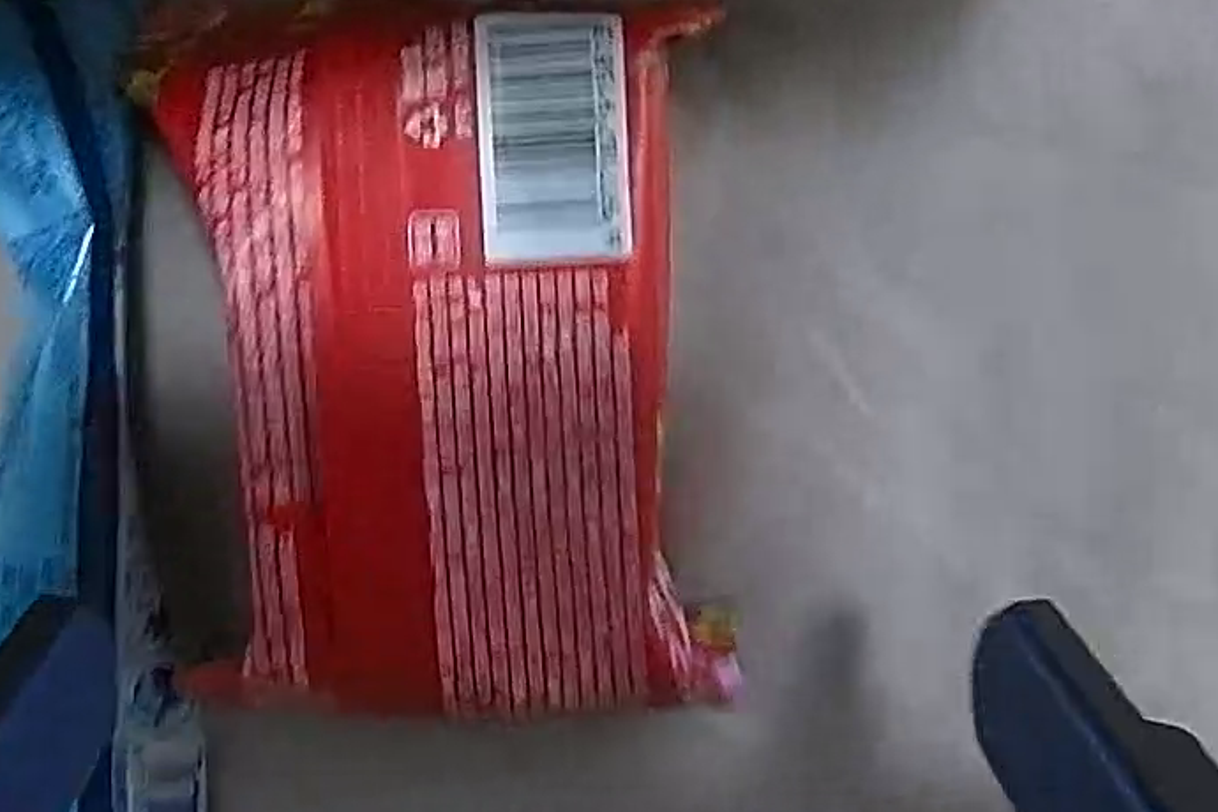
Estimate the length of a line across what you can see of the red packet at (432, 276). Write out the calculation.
Real size ≈ 8.7 cm
Edges: (426, 0), (444, 713)
Size in pixels = √((444 - 426)² + (713 - 0)²) = 713 px
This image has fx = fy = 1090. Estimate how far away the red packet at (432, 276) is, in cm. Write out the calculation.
Distance from the camera = focal length × real size / size in pixels = 1090 × 8.7 / 713 = 13.3 cm
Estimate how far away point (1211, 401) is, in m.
0.136
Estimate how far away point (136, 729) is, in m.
0.143
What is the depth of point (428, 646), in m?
0.128
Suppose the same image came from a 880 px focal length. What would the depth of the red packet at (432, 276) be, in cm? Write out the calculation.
Distance from the camera = focal length × real size / size in pixels = 880 × 8.7 / 713 = 10.7 cm
